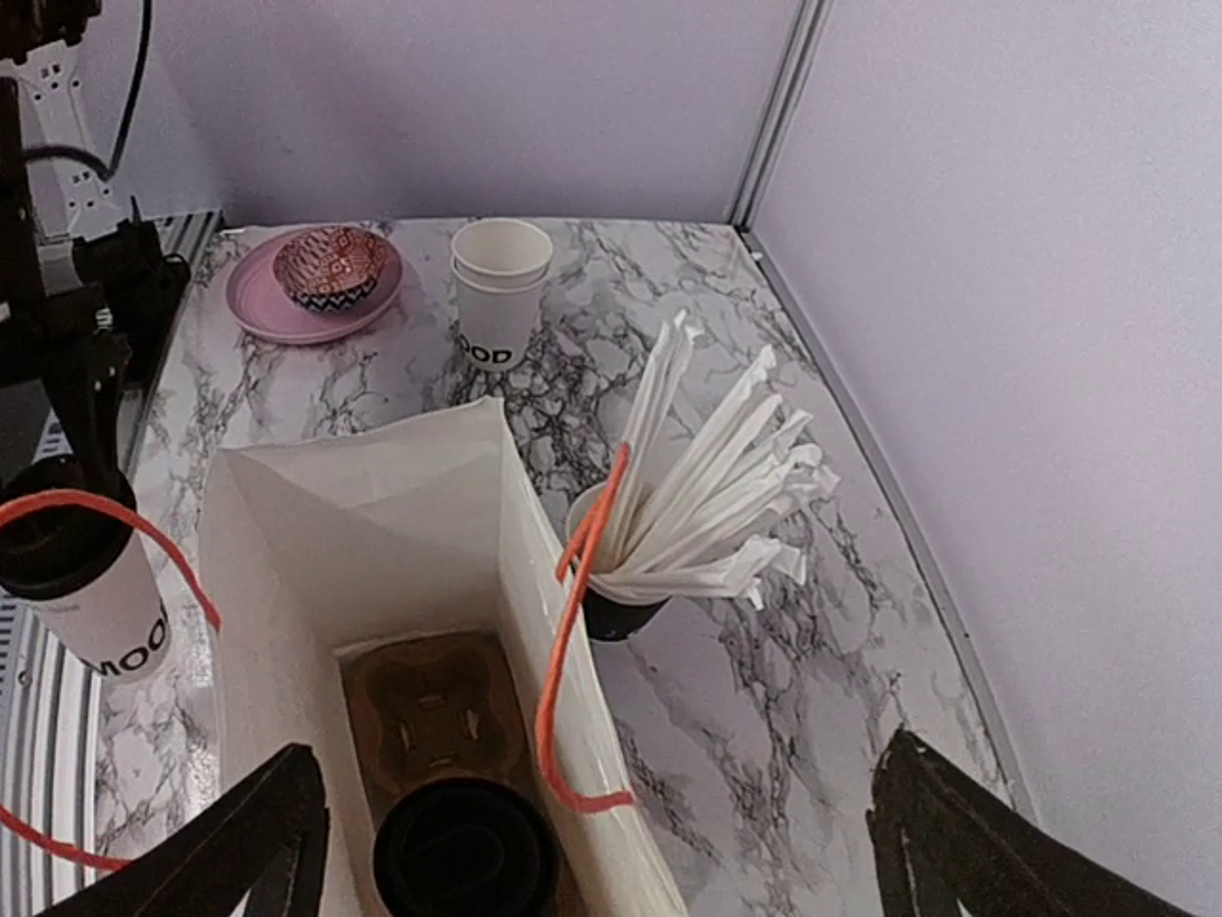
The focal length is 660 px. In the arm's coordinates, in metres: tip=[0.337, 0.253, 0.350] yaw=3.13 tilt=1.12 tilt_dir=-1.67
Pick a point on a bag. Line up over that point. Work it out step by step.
Bag: pixel (405, 530)
Where the gripper would land: (513, 856)
Error right in the image: about -0.061 m
Error up in the image: about 0.136 m
Image right, in the arm's axes = (cos(yaw), sin(yaw)) = (cos(3.13), sin(3.13)) = (-1.000, 0.012)
Image up, in the arm's axes = (-sin(yaw), cos(yaw)) = (-0.012, -1.000)
Move = error right * image right + error up * image up = -0.061 * (-1.000, 0.012) + 0.136 * (-0.012, -1.000) = (0.059, -0.137) m
Goal = tip + move = (0.337, 0.253) + (0.059, -0.137) = (0.396, 0.116) m
Length of the move = sqrt(0.059^2 + (-0.137)^2) = 0.149 m
Lined up already (within 0.02 m)? 0.149 >= 0.02, so no
